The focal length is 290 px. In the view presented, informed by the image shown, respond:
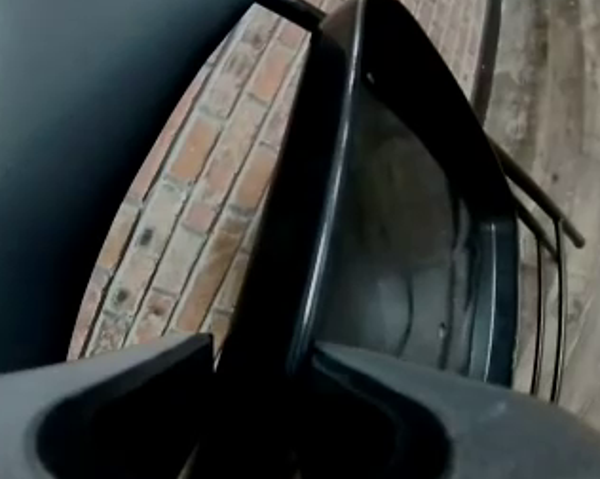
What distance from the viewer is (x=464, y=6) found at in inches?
27.52

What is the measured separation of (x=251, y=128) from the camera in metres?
0.46

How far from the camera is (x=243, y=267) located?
0.51 meters

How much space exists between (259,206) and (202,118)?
17.8cm

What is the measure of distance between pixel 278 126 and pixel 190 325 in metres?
0.39

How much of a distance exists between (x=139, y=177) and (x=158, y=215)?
67mm

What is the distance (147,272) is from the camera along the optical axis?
427 millimetres

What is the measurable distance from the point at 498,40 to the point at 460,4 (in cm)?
24.2

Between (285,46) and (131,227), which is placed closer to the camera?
(131,227)

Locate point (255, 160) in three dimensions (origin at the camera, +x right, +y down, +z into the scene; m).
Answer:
(-0.074, -0.133, 0.475)

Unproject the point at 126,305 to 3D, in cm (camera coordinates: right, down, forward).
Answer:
(-27.8, 11.5, 42.1)

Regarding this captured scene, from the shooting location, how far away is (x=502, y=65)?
0.79m

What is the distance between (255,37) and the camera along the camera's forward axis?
1.375ft

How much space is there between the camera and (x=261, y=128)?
1.530 ft

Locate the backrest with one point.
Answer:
[0,141]

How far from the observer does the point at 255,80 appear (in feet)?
1.44
